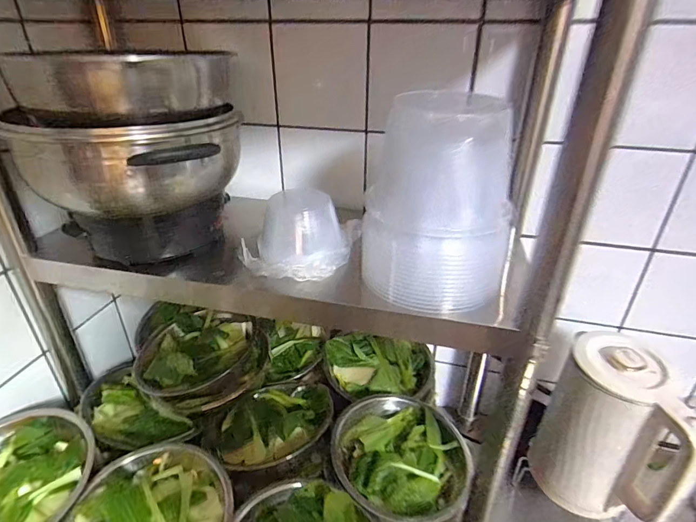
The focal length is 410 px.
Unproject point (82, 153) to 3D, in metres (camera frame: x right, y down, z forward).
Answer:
(-0.290, -0.117, 0.447)

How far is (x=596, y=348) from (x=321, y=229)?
0.42m

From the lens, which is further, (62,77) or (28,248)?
(28,248)

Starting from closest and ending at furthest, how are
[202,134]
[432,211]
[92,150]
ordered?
[432,211] < [92,150] < [202,134]

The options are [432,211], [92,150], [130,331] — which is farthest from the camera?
[130,331]

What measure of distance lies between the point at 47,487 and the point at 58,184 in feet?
1.23

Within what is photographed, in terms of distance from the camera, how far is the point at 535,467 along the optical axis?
652 mm

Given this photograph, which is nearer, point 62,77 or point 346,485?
point 62,77

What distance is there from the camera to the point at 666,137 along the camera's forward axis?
71.1 centimetres

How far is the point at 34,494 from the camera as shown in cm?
49.9

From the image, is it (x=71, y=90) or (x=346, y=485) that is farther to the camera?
(x=346, y=485)

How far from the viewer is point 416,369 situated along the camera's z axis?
2.417ft

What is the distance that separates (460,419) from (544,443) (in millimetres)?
226

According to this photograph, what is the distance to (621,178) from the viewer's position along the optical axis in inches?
27.28

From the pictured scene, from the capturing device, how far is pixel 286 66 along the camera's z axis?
0.64 metres

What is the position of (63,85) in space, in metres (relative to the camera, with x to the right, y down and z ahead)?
(-0.293, -0.180, 0.422)

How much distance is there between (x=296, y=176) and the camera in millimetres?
732

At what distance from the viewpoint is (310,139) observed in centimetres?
69.5

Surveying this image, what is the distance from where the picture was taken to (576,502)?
614 millimetres

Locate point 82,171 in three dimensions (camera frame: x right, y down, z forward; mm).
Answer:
(-297, -100, 459)

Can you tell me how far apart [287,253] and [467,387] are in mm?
490

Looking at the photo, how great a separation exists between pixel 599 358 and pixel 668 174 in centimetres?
27.1

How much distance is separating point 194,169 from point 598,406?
23.66 inches
